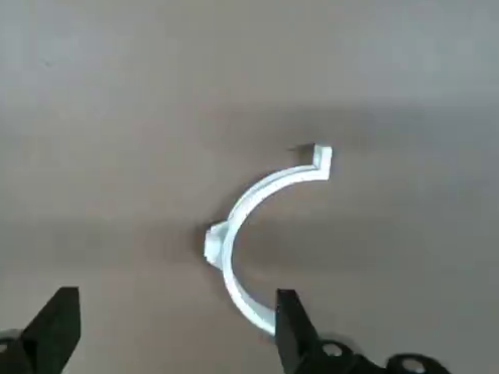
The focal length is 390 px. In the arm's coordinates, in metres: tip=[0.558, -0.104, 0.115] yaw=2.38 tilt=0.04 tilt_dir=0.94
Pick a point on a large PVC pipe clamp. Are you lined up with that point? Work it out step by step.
Large PVC pipe clamp: pixel (222, 233)
Spot straight below the gripper: (190, 218)
Gap right in the picture ≈ 0.022 m
Gap up in the picture ≈ -0.010 m
Picture right, in the arm's axes = (cos(yaw), sin(yaw)) = (cos(2.38), sin(2.38)) = (-0.724, 0.690)
Picture up, in the arm's axes = (-sin(yaw), cos(yaw)) = (-0.690, -0.724)
Move = gap right * picture right + gap up * picture up = 0.022 * (-0.724, 0.690) + (-0.010) * (-0.690, -0.724) = (-0.009, 0.022) m
Goal = tip + move = (0.558, -0.104) + (-0.009, 0.022) = (0.549, -0.082) m
Distance to move = sqrt((-0.009)^2 + 0.022^2) = 0.024 m
Lined up (within 0.02 m)? 0.024 >= 0.02, so no
